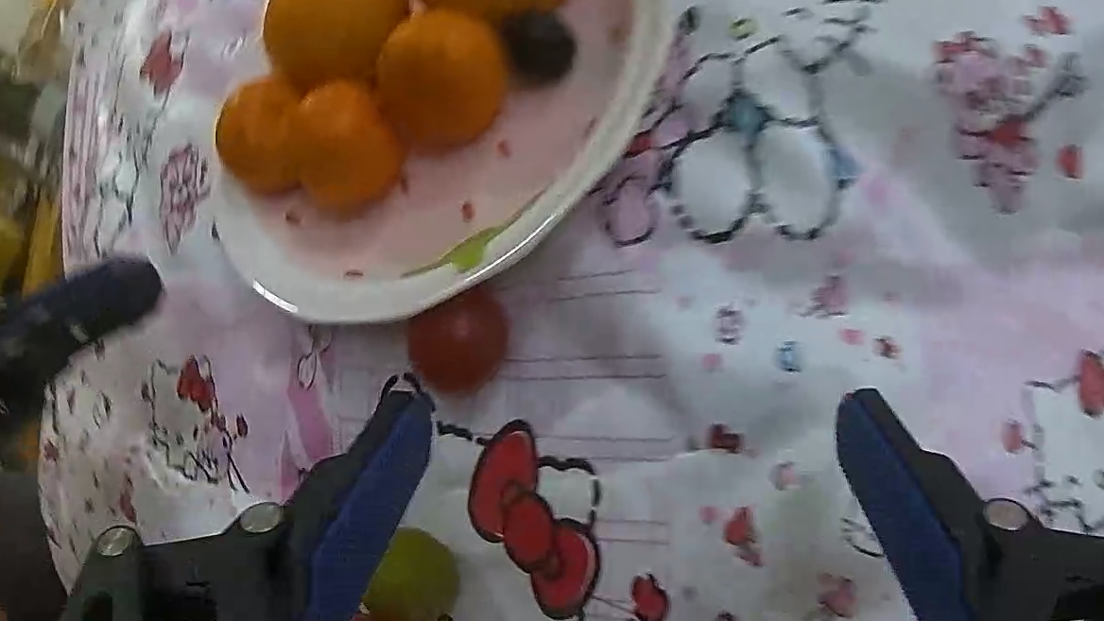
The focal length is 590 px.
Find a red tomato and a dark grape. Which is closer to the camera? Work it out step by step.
Red tomato: pixel (459, 342), depth ≈ 15.8 cm
Dark grape: pixel (542, 44), depth ≈ 18.5 cm
Comparison: 15.8 < 18.5
Closer: red tomato
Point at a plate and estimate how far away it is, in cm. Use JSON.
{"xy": [563, 191], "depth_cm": 15.7}
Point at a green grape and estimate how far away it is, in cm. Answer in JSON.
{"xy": [417, 574], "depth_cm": 13.9}
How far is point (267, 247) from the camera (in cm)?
18.6
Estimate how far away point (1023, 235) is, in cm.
14.2
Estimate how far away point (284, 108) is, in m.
0.18
